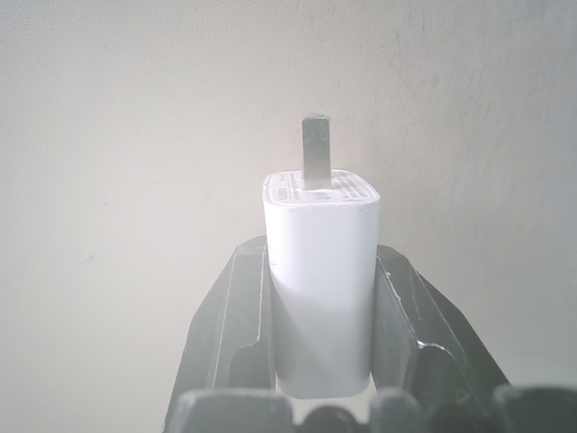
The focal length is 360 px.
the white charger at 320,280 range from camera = 0.07 m
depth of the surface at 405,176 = 0.11 m
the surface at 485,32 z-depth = 0.09 m
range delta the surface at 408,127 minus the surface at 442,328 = 0.04 m
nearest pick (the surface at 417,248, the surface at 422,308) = the surface at 422,308
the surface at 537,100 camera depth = 0.10 m
